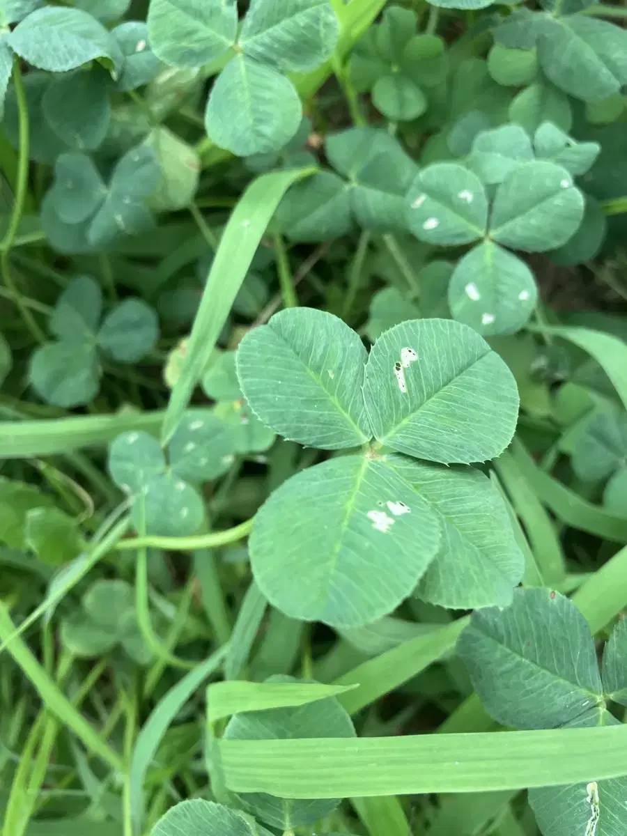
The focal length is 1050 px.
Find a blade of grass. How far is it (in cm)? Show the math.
Location: (226, 280)
Edge pixels: (161, 440), (274, 172)
Apparent size = sqrt((274 - 161)^2 + (440 - 172)^2) = 291 px
Physical size: about 3.7 cm
Depth = focal length * physical size / apparent size = 1050 * 3.7 / 291 = 13.4 cm
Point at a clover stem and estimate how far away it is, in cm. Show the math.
Location: (188, 540)
Edge pixels: (114, 547), (251, 529)
Apparent size = sqrt((251 - 114)^2 + (547 - 529)^2) = 138 px
Physical size: about 1.7 cm
Depth = focal length * physical size / apparent size = 1050 * 1.7 / 138 = 12.9 cm
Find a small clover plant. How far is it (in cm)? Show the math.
Location: (88, 343)
Edge pixels: (37, 393), (141, 299)
Apparent size = sqrt((141 - 37)^2 + (393 - 299)^2) = 140 px
Physical size: about 2.1 cm
Depth = focal length * physical size / apparent size = 1050 * 2.1 / 140 = 15.8 cm
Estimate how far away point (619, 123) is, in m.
0.14
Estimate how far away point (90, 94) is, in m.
0.13
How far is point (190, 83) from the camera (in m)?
0.14
